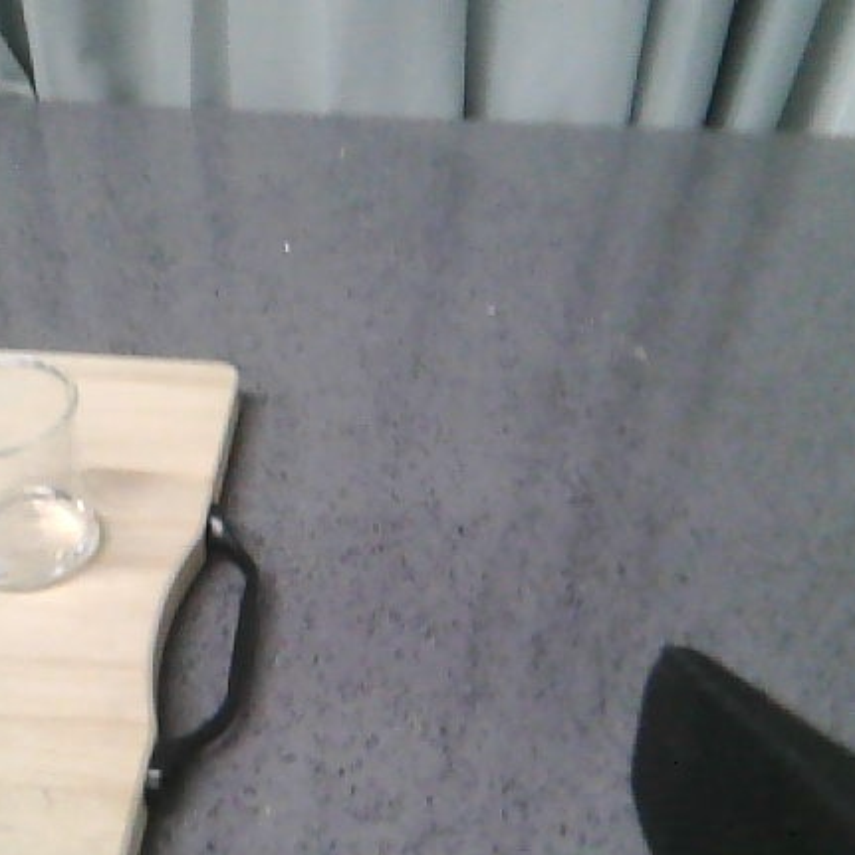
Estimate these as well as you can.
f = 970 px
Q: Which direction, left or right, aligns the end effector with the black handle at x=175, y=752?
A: left
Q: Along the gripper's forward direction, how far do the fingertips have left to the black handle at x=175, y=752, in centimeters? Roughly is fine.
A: 12 centimeters
